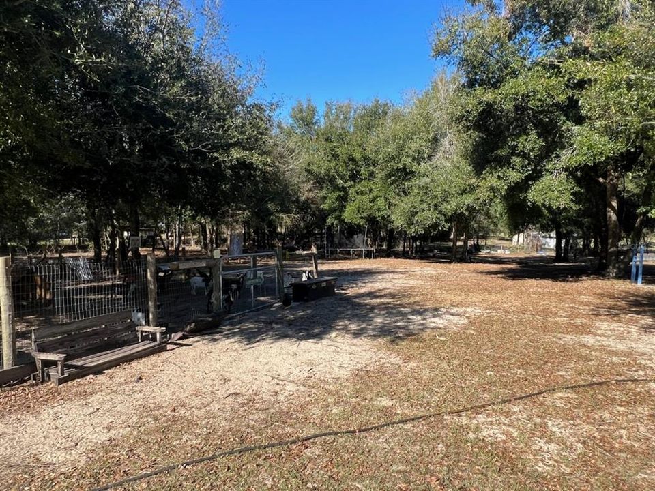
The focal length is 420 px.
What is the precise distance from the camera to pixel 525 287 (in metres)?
13.2

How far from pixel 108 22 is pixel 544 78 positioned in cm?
1063

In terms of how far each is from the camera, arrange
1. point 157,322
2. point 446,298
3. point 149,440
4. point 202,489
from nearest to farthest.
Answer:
point 202,489 < point 149,440 < point 157,322 < point 446,298

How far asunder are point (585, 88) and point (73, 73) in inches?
443

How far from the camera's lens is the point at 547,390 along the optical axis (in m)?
4.47

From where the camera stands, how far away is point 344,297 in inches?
435

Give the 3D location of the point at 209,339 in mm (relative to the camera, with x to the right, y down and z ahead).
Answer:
(-1909, 1513, 6848)

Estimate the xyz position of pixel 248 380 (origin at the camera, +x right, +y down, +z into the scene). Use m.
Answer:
(-0.91, 1.54, 4.87)

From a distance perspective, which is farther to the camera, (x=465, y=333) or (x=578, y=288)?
(x=578, y=288)

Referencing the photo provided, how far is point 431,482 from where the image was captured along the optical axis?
9.34ft

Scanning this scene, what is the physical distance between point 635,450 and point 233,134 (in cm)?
870

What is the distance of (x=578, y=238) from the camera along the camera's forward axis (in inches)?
1257

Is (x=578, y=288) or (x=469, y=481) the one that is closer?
(x=469, y=481)

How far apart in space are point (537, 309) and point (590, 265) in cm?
1423

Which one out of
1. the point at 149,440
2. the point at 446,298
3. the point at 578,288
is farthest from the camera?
the point at 578,288

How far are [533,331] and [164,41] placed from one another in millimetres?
9125

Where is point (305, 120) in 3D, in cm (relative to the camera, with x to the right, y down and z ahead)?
(-188, -1060, 3597)

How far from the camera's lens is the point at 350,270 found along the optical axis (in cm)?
1930

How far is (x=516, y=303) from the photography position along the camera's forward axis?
33.5ft

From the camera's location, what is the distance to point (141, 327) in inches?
245

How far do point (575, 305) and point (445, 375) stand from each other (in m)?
6.63

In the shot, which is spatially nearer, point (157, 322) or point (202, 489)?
point (202, 489)

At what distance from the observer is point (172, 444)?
3357mm
